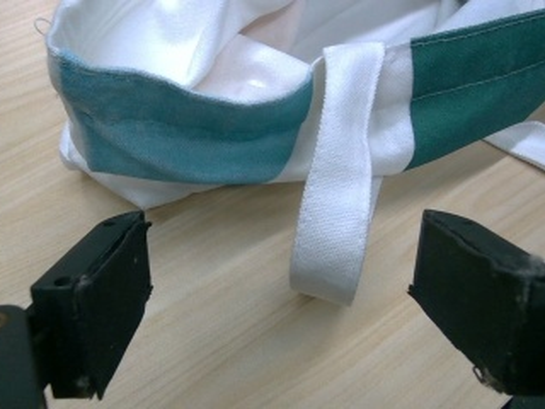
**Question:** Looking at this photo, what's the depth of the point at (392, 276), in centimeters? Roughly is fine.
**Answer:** Approximately 17 centimeters.

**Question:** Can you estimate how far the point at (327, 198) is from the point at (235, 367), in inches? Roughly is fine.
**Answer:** Around 3 inches, point to point.

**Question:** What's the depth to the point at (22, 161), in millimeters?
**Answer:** Around 183 millimeters.

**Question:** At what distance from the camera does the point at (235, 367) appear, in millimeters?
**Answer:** Depth: 148 millimeters.

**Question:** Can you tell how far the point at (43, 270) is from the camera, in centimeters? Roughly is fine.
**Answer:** Estimated at 16 centimeters.

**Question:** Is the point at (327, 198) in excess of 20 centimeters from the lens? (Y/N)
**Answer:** N

